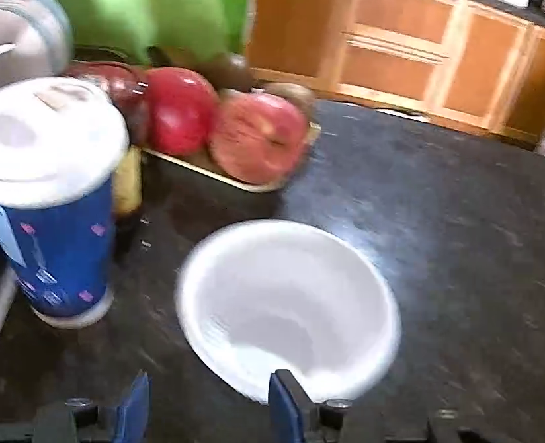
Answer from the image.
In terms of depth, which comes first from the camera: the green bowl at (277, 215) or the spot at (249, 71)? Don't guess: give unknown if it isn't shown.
unknown
From where this photo was taken, how far away is the white bowl at (288, 298), in millimeters? Roughly is fine. Don't guess: give unknown if it isn't shown.
Somewhere near 325mm.
Tell me whether the spot at (496, 337) is closer to the camera than the spot at (344, 130). Yes or no?
Yes
